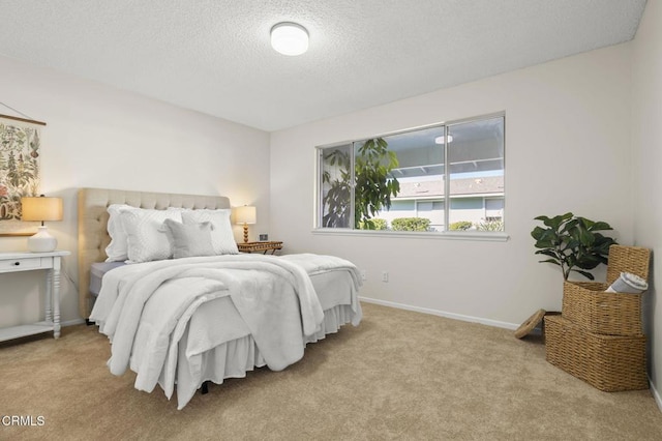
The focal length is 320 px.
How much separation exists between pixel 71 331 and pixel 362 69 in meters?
3.65

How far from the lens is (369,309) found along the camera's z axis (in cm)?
380

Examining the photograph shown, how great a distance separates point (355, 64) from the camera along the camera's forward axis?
2996 mm

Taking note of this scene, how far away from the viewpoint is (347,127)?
4.37 metres

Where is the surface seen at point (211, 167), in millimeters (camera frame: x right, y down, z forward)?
(-1636, -729, 4441)

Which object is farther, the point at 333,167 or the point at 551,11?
the point at 333,167

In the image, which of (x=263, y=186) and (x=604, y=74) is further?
(x=263, y=186)

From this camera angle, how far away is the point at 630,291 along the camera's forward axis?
1.97 m

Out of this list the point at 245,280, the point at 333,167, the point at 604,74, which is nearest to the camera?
the point at 245,280

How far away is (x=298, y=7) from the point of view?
219cm

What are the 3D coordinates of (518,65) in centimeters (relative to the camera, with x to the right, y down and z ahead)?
(173, -142, 298)

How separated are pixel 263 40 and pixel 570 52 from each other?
2.56 m

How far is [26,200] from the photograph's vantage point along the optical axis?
2744 millimetres

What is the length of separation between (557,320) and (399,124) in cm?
255

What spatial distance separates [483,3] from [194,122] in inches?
137

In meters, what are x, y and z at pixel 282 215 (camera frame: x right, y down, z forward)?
(-0.75, -0.07, 5.07)

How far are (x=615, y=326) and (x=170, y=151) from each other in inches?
177

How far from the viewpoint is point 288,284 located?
228 centimetres

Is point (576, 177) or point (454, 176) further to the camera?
point (454, 176)

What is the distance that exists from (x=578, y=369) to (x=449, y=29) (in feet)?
8.34

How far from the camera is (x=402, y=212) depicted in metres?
4.02

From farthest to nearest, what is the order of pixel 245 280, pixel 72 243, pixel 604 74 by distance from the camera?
pixel 72 243 → pixel 604 74 → pixel 245 280

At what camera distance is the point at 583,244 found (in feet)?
7.81
